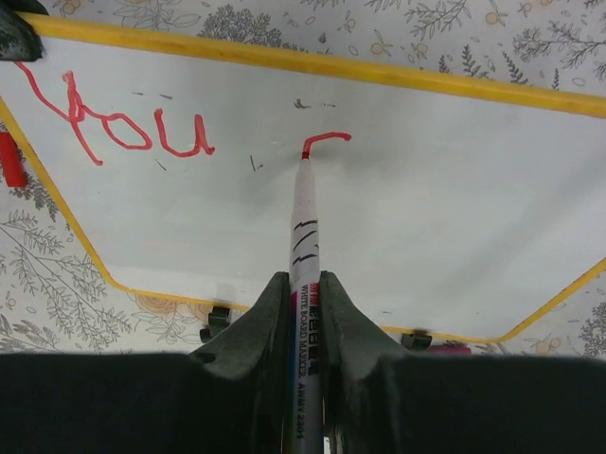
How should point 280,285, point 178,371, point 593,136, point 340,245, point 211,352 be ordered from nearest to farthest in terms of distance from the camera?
point 178,371 → point 211,352 → point 280,285 → point 593,136 → point 340,245

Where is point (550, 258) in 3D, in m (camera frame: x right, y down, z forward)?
(0.131, 0.017, 0.213)

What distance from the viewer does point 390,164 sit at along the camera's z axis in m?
0.17

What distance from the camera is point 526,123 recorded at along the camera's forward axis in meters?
0.15

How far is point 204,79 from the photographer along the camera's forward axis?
0.15 meters

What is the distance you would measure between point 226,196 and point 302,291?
0.09 meters

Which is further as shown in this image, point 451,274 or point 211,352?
point 451,274

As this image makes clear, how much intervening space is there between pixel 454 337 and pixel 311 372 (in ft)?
0.79

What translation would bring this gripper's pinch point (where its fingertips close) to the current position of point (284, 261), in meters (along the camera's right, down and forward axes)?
(-0.012, 0.001, 0.100)

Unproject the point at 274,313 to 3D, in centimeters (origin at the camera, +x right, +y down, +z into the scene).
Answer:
(-0.7, 2.2, 10.2)

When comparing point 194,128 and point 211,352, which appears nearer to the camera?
point 211,352

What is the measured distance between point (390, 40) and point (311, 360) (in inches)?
10.71

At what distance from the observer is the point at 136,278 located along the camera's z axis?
0.29 m

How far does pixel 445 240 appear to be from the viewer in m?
0.21

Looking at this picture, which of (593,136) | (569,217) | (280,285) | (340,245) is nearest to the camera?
(280,285)

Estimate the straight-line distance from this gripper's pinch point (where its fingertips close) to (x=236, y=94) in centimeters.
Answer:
7.4

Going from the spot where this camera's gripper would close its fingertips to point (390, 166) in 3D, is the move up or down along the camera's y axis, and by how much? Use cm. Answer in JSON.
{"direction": "up", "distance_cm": 4.6}

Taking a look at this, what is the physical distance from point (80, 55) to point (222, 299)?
194 mm

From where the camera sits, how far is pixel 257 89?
15.0cm

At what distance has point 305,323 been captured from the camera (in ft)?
0.38

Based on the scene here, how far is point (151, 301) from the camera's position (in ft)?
1.08

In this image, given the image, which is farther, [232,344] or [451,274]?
[451,274]

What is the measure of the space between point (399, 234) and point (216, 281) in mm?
131

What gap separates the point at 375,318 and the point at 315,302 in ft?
0.62

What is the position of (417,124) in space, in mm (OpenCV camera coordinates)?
(43, -39, 155)

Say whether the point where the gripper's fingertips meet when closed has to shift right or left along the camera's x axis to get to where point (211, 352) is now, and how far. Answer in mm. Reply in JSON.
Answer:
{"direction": "left", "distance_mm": 18}

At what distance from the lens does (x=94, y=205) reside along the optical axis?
22.1 centimetres
